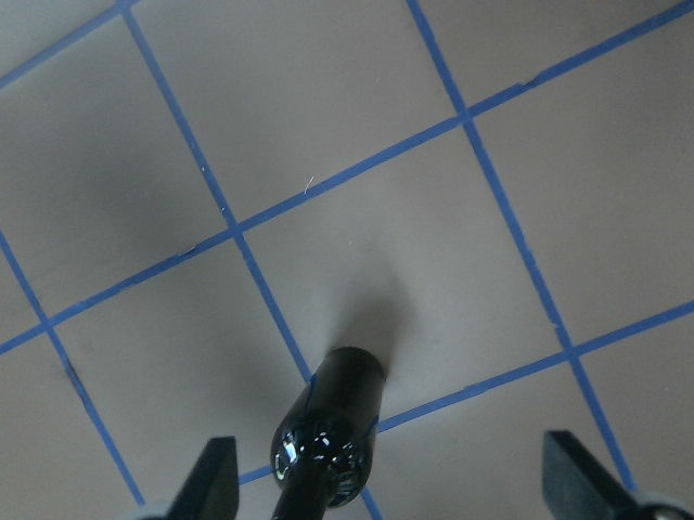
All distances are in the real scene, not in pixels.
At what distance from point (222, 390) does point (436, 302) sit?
23.7 cm

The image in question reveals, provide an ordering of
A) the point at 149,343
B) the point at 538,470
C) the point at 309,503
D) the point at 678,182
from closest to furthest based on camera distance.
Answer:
the point at 309,503 → the point at 678,182 → the point at 538,470 → the point at 149,343

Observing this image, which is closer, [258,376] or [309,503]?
[309,503]

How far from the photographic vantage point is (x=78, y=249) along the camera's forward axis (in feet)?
1.693

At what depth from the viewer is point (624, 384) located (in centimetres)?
45.5

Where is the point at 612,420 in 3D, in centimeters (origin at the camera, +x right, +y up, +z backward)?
(23.9, -15.2, -46.2)

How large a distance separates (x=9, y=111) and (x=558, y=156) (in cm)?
53.6

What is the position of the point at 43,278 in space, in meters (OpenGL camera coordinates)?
(-0.327, -0.023, -0.527)

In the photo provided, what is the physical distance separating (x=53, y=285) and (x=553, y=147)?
51.4 centimetres

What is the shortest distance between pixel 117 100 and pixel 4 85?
0.125 m

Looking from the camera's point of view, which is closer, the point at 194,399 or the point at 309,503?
the point at 309,503

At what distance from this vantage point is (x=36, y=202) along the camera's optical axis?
0.515m

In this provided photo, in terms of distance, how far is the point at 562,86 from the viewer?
1.404 feet

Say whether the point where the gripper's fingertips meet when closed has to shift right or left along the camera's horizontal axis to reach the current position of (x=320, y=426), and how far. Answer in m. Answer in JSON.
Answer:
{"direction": "left", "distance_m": 0.033}

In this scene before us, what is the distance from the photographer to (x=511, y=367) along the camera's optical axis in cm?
46.9

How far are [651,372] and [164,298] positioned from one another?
46.9cm

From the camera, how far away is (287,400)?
1.661 ft

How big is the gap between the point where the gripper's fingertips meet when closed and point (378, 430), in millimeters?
355

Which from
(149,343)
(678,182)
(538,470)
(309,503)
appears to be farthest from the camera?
(149,343)

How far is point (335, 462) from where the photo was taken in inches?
12.71

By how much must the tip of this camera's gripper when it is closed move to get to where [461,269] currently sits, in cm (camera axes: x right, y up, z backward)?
(8.9, 4.9, -30.3)

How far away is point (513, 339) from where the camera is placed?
0.464 metres

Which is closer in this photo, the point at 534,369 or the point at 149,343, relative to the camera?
the point at 534,369

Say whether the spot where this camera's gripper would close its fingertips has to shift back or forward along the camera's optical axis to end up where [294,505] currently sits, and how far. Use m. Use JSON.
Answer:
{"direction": "forward", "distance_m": 0.121}

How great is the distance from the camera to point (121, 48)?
47.9 centimetres

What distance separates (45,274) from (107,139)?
16.1 cm

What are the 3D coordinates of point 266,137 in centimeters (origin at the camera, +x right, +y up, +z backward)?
(-8.2, 11.3, -47.1)
